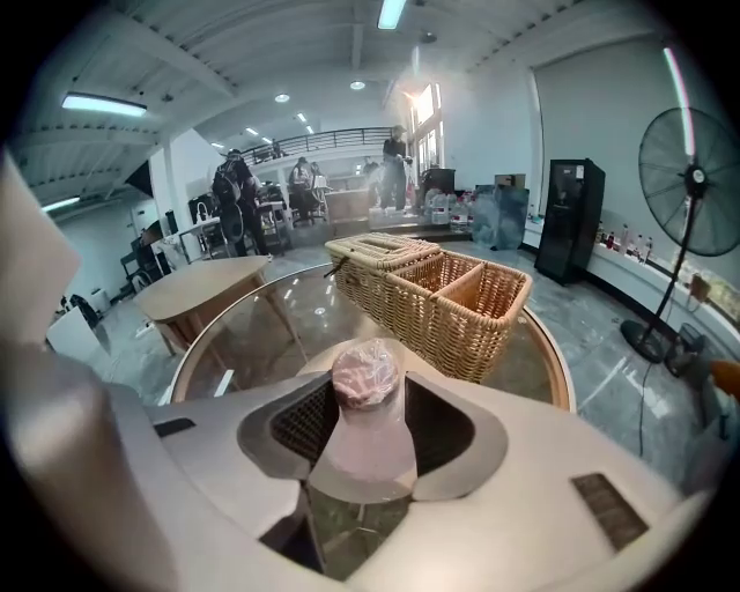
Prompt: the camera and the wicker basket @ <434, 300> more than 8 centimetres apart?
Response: Yes

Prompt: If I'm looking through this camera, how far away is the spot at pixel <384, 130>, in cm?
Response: 371.1 centimetres

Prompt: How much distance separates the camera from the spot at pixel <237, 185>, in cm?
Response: 160.9 centimetres

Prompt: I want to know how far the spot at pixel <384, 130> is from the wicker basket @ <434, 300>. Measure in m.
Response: 5.609 metres

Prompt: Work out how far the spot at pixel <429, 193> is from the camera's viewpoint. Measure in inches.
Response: 112.8 inches

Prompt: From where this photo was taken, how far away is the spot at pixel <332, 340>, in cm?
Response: 58.5 centimetres

